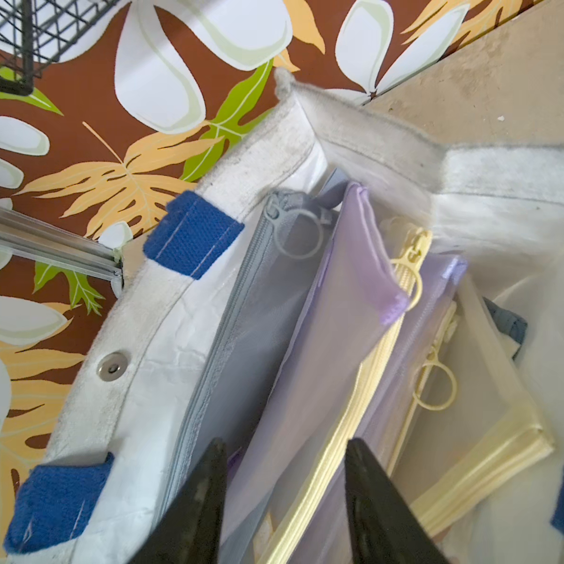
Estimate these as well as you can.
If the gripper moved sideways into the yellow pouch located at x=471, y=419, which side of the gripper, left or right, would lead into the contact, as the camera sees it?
right
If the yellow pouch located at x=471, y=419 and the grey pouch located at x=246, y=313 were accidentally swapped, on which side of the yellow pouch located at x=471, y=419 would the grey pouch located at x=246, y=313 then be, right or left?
right
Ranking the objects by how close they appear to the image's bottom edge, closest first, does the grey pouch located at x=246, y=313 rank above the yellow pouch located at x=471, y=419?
no
